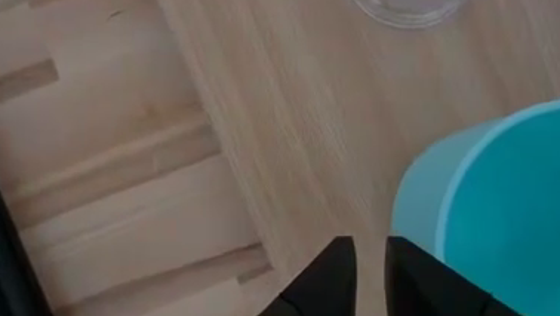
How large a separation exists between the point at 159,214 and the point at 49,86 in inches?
3.65

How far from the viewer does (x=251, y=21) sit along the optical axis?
0.755ft

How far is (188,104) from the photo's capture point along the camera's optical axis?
27.4 cm

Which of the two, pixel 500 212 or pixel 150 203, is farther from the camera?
pixel 150 203

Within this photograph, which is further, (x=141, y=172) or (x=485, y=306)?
(x=141, y=172)

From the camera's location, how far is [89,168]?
0.907 ft

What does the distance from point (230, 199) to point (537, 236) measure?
0.518 ft

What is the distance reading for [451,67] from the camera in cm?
22.5

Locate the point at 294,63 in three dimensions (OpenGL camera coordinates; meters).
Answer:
(0.007, 0.044, -0.229)

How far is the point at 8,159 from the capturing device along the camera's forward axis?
0.28m

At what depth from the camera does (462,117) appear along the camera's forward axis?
22.4cm

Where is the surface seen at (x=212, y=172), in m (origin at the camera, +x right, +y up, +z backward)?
(-0.037, -0.008, -0.272)

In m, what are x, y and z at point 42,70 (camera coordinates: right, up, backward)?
(-0.130, 0.048, -0.280)

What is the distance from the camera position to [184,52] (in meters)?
0.23

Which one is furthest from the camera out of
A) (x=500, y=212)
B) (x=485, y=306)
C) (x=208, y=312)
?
(x=208, y=312)

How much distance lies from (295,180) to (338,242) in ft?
0.42

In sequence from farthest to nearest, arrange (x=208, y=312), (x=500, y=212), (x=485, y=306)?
(x=208, y=312) → (x=500, y=212) → (x=485, y=306)

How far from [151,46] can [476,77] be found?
17.4 cm

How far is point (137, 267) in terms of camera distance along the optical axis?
27.3cm

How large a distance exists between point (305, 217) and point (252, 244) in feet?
0.18

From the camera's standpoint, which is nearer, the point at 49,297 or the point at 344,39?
the point at 344,39

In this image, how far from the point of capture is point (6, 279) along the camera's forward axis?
25.9cm

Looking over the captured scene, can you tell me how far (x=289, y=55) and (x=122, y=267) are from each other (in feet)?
0.49
